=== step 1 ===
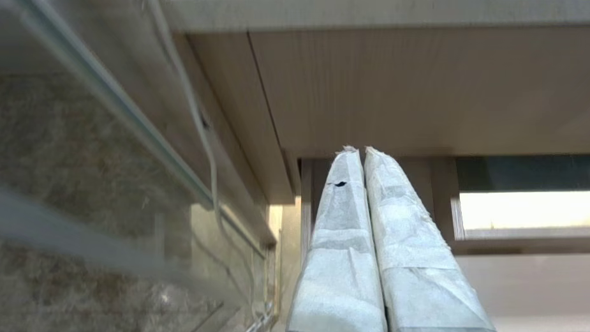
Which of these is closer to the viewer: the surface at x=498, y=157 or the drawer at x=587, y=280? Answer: the drawer at x=587, y=280
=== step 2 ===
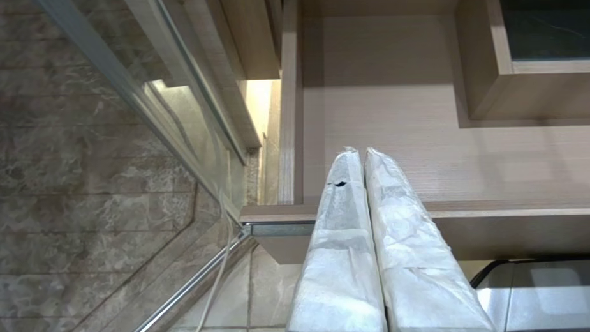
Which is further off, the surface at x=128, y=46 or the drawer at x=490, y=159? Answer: the drawer at x=490, y=159
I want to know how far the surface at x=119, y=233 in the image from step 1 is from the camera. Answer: around 31.2 cm
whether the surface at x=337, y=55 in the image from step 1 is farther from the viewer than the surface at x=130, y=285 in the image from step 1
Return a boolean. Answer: false
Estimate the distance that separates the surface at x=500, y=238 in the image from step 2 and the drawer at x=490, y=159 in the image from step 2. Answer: around 18.5 cm
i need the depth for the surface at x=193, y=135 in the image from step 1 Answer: around 41.0 cm
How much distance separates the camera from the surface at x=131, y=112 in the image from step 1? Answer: around 33.4 cm
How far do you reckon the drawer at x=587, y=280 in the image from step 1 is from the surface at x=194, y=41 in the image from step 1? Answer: around 78.1 cm
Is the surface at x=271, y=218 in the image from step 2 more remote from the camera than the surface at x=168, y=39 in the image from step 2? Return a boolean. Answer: false
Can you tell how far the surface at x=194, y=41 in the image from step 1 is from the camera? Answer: around 37.1 cm
